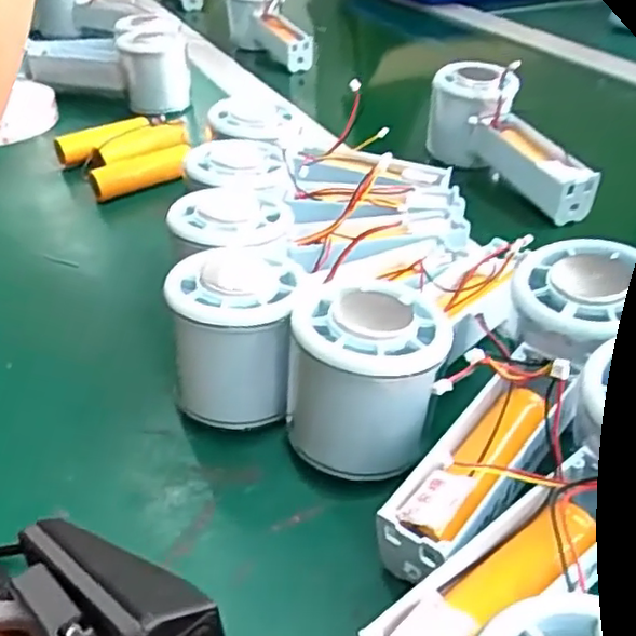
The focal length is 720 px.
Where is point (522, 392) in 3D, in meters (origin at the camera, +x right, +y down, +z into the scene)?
(0.074, 0.027, 0.259)

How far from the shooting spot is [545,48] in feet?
2.563

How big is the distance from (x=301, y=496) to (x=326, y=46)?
1051 millimetres

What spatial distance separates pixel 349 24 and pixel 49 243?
2.617 ft

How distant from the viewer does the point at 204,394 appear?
0.942 ft

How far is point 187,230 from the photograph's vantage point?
0.316m

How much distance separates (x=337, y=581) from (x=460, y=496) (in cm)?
5.2

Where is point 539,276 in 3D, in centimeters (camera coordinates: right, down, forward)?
(8.8, -1.6, 28.5)

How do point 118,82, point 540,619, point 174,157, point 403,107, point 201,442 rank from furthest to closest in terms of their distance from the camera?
point 403,107 → point 118,82 → point 174,157 → point 201,442 → point 540,619

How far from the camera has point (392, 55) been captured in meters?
1.147

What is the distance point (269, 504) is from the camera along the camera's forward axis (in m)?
0.269

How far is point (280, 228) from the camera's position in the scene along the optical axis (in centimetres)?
32.3

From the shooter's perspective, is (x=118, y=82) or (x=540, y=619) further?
(x=118, y=82)

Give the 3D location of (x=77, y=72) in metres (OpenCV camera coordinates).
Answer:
(-0.214, -0.218, 0.633)

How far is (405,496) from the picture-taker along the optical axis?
23.1 centimetres

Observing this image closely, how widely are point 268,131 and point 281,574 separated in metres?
0.258

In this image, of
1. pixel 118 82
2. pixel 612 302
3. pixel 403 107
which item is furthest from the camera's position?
pixel 403 107

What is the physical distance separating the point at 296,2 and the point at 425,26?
0.410 meters

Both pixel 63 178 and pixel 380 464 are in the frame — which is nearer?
pixel 380 464

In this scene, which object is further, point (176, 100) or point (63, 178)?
point (176, 100)

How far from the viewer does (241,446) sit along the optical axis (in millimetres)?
292

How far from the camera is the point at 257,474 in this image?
0.279 m

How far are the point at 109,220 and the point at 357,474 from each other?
0.883 ft
